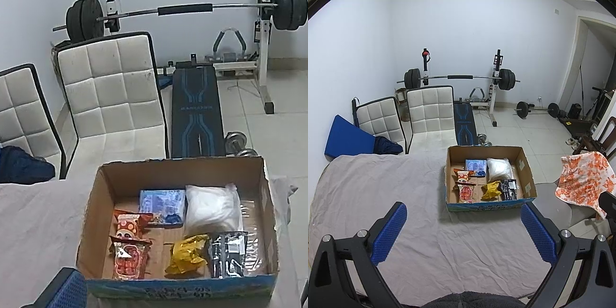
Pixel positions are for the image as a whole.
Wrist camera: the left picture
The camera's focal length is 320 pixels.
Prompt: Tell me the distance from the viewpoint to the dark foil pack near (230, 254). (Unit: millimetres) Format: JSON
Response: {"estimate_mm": 560}

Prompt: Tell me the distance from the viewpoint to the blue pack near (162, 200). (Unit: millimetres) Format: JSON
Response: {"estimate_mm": 665}

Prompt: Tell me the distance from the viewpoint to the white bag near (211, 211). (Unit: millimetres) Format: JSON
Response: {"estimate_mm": 602}

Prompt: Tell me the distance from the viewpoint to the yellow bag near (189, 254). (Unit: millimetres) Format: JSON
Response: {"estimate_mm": 559}

